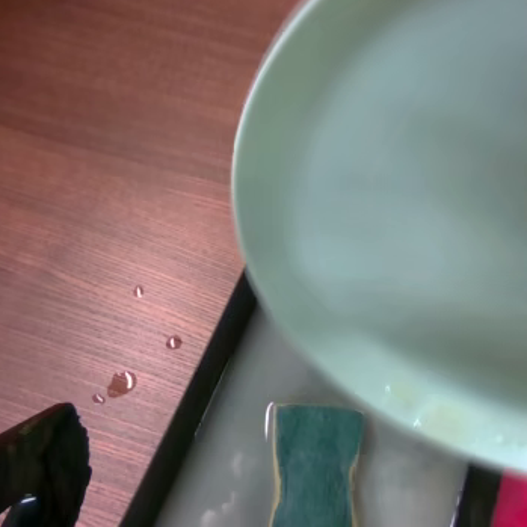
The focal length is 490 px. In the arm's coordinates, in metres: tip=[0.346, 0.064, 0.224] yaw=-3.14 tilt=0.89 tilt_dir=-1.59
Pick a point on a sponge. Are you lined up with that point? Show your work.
Sponge: at (319, 431)
Going straight down, the gripper lands at: (316, 464)
Error right in the picture ≈ 0.001 m
Error up in the picture ≈ 0.018 m
Picture right, in the arm's axes = (cos(yaw), sin(yaw)) = (cos(-3.14), sin(-3.14)) = (-1.000, -0.002)
Picture up, in the arm's axes = (-sin(yaw), cos(yaw)) = (0.002, -1.000)
Move = error right × picture right + error up × picture up = 0.001 × (-1.000, -0.002) + 0.018 × (0.002, -1.000) = (-0.001, -0.018) m
New position = tip + move = (0.346, 0.064) + (-0.001, -0.018) = (0.345, 0.046) m
Distance to move = √((-0.001)² + (-0.018)²) = 0.018 m
Lined up (within 0.02 m)? 0.018 < 0.02, so yes
